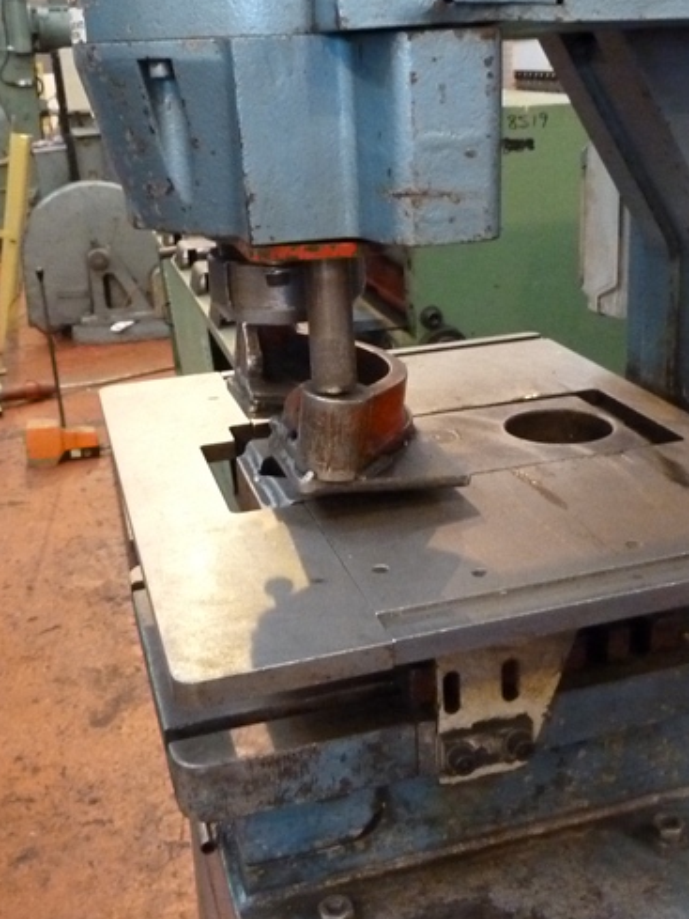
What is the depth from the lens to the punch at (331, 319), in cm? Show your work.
Edge pixels: (330, 259), (332, 395)
Actual size parallel to the image plane ≈ 13.5 cm
Size in the image = √((332 - 330)² + (395 - 259)²) = 136 px
Focal length ≈ 1080 px
Distance from the camera = focal length × actual size / size in the image = 1080 × 13.5 / 136 = 107.2 cm
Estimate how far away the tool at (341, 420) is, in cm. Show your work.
Edge pixels: (292, 457), (407, 372)
Actual size parallel to the image plane ≈ 15.4 cm
Size in the image = √((407 - 292)² + (457 - 372)²) = 143 px
Distance from the camera = focal length × actual size / size in the image = 1080 × 15.4 / 143 = 116.3 cm
